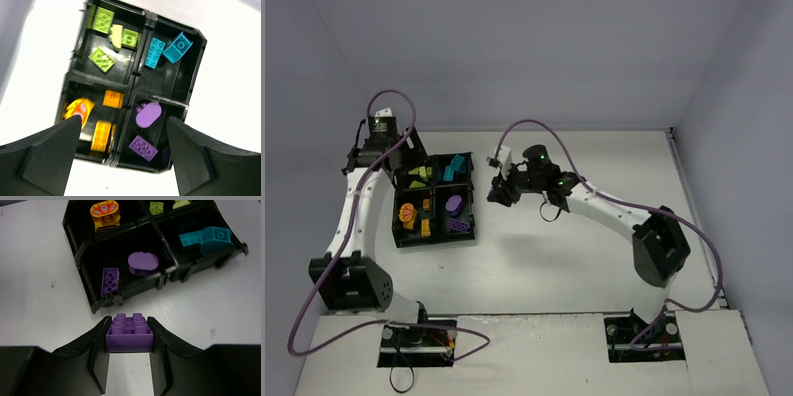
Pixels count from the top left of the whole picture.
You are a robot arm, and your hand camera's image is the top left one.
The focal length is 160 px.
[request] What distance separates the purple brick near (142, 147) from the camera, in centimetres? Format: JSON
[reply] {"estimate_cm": 36.8}
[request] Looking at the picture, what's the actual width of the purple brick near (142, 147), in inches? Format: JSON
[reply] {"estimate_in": 1.4}
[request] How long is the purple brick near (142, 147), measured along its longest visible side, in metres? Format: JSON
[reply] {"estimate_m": 0.064}
